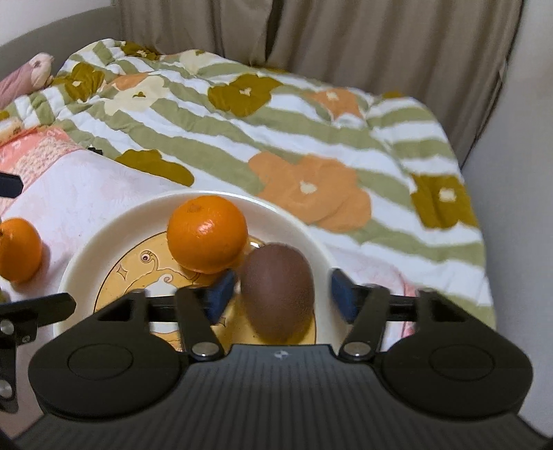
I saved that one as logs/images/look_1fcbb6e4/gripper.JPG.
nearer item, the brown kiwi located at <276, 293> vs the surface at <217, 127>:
The brown kiwi located at <276, 293>
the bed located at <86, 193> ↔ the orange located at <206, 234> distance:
181mm
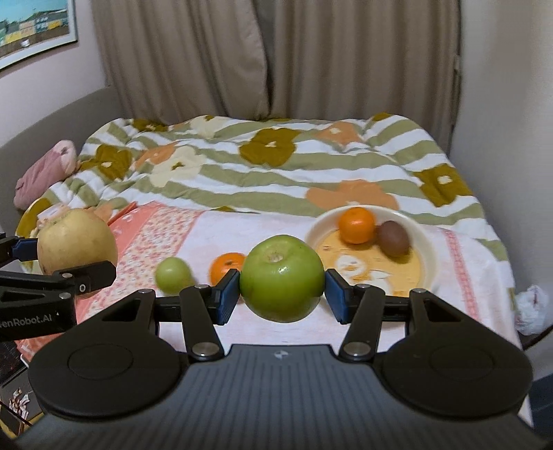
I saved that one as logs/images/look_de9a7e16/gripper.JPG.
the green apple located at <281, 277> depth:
122mm
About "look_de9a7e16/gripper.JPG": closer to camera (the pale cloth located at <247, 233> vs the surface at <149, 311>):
The surface at <149, 311>
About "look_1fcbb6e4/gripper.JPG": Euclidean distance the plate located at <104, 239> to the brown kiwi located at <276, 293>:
140mm
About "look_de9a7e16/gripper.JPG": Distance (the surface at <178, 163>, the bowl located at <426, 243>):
986mm
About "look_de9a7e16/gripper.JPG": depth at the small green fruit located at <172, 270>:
314mm
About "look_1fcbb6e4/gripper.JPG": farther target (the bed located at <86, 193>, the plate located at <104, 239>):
The bed
